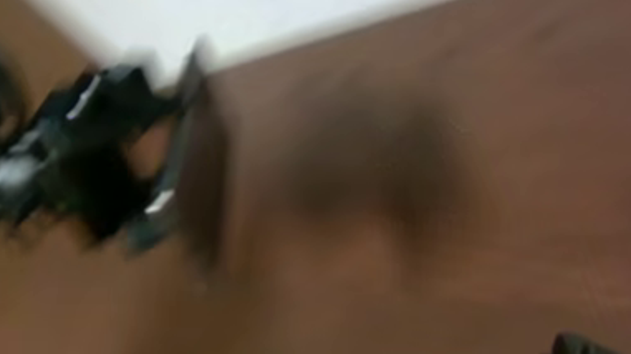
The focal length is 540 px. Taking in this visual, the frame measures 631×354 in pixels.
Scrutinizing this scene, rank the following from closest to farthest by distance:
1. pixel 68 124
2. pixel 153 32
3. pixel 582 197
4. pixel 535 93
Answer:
pixel 68 124 → pixel 582 197 → pixel 535 93 → pixel 153 32

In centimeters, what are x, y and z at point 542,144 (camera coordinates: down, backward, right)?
(-2.3, -41.3, 16.4)

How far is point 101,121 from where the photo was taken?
11.75 inches

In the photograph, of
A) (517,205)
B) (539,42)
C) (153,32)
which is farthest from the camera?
(153,32)

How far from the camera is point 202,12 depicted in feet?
2.59

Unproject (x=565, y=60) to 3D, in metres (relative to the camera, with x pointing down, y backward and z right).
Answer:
(-0.092, -0.451, 0.195)

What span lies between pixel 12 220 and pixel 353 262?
261 mm

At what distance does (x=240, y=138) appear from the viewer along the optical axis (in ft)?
2.25

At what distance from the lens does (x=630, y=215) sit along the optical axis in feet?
1.13

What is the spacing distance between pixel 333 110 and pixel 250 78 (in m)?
0.22

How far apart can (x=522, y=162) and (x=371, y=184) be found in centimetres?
12.9

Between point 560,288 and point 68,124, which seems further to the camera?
point 560,288

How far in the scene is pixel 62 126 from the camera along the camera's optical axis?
11.39 inches

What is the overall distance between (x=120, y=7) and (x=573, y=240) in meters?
0.76

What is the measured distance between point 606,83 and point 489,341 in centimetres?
21.0

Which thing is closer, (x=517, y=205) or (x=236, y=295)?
(x=517, y=205)

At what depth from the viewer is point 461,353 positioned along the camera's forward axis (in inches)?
13.73

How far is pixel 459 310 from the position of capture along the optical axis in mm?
369

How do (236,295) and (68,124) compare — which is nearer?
(68,124)

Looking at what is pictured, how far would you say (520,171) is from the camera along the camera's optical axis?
0.41 meters

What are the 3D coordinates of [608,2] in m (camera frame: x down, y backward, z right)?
(-0.140, -0.464, 0.233)

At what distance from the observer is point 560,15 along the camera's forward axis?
485 mm

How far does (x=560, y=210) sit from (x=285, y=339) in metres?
0.23
